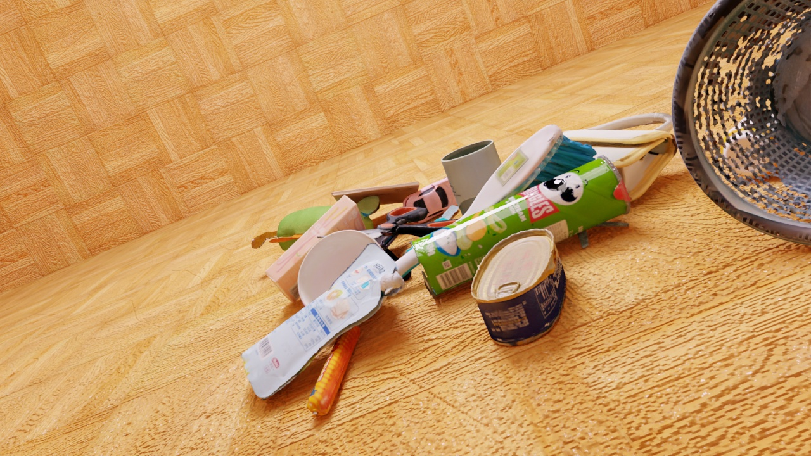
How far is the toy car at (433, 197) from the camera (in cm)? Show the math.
Edge pixels: (403, 206), (448, 180)
Actual size parallel to the image plane ~ 8.8 cm
Size in the image = sqrt((448 - 403)**2 + (206 - 180)**2) = 52 px
Focal length ~ 580 px
Distance = focal length * actual size / size in the image = 580 * 8.8 / 52 = 98.2 cm
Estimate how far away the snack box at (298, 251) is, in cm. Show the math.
Edge pixels: (357, 207), (278, 287)
Actual size parallel to the image plane ~ 16.2 cm
Size in the image = sqrt((357 - 278)**2 + (287 - 207)**2) = 112 px
Distance = focal length * actual size / size in the image = 580 * 16.2 / 112 = 83.9 cm
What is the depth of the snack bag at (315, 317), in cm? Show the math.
Edge pixels: (250, 384), (393, 260)
Actual size parallel to the image plane ~ 19.9 cm
Size in the image = sqrt((393 - 250)**2 + (384 - 260)**2) = 189 px
Distance = focal length * actual size / size in the image = 580 * 19.9 / 189 = 61.1 cm
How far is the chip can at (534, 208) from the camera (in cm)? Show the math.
Edge pixels: (422, 275), (625, 186)
Actual size parallel to the image plane ~ 24.7 cm
Size in the image = sqrt((625 - 422)**2 + (275 - 186)**2) = 222 px
Distance = focal length * actual size / size in the image = 580 * 24.7 / 222 = 64.5 cm
